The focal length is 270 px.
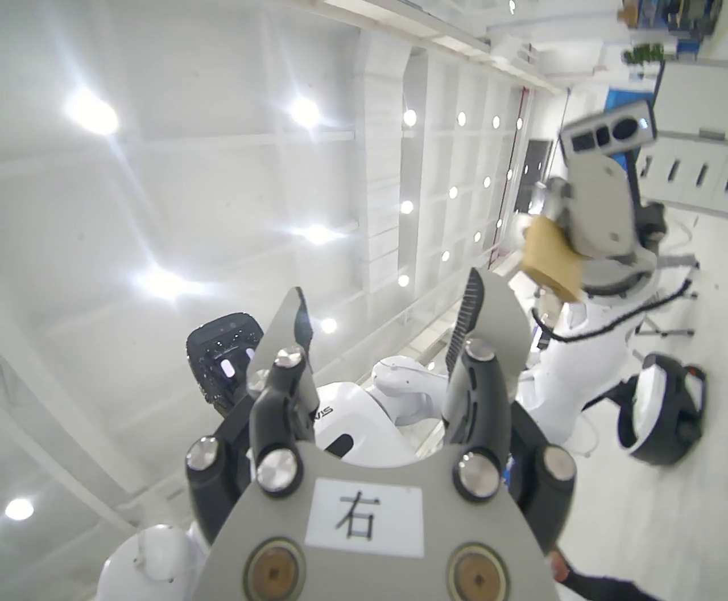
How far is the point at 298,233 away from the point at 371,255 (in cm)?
134.5

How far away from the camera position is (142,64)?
229.3cm

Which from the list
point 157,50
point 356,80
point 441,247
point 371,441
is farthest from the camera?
point 441,247

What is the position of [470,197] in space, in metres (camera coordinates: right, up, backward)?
(2.206, 1.959, -6.083)

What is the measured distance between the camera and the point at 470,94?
5062 mm

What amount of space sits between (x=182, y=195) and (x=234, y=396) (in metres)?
3.167

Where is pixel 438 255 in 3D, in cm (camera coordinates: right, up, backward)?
(147.0, 65.8, -592.7)

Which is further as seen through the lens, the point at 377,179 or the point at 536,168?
the point at 536,168

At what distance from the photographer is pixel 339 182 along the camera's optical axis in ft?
13.433

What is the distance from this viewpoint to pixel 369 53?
354.6 centimetres

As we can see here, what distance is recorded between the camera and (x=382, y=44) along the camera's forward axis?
3605 millimetres

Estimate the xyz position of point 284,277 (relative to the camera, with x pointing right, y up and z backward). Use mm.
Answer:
(-1267, 120, -3942)

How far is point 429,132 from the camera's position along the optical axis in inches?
186.15

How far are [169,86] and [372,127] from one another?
8.347ft

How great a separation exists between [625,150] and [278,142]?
384.9 cm

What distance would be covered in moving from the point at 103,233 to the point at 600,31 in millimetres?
7101

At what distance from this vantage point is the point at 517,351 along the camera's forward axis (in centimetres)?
9.2

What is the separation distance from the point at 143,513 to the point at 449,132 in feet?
24.678

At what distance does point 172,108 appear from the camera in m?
2.569

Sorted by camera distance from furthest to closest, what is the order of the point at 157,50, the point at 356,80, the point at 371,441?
the point at 356,80 > the point at 157,50 > the point at 371,441

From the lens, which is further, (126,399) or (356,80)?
(356,80)

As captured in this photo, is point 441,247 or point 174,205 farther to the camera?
point 441,247

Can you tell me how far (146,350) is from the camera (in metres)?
2.915
